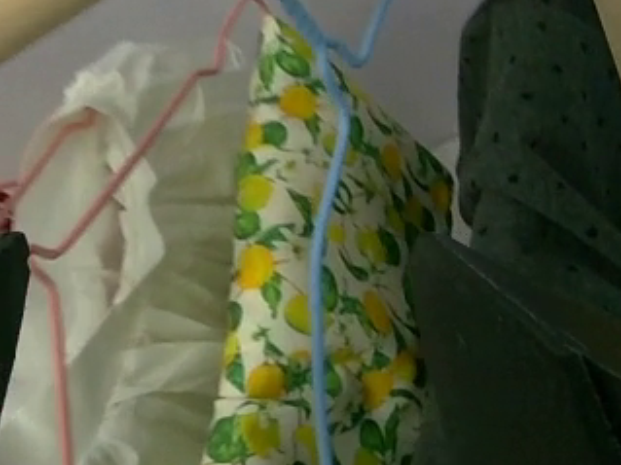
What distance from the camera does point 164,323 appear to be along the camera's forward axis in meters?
0.389

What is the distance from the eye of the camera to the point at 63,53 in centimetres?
61.8

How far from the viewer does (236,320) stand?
37.2 centimetres

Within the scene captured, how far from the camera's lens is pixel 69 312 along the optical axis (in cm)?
38.6

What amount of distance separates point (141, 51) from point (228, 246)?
0.123m

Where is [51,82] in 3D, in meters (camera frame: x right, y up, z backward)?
(-0.227, 0.131, -0.640)

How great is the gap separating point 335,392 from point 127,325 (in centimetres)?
10.6

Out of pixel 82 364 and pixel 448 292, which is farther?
pixel 82 364

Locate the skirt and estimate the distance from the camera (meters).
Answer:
(569, 121), 0.352 meters

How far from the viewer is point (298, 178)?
15.87 inches

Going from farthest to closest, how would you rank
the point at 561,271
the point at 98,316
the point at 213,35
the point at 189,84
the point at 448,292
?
the point at 213,35, the point at 189,84, the point at 98,316, the point at 561,271, the point at 448,292

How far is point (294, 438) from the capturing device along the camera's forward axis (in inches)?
14.16

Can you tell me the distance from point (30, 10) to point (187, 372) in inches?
9.42

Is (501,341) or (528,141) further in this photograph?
(528,141)

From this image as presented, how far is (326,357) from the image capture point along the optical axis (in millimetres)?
379

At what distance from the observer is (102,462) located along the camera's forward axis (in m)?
0.342

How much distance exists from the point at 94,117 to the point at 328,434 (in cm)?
20.1

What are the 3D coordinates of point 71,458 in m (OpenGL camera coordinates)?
(-0.101, -0.095, -0.322)

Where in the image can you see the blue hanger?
[318, 277]
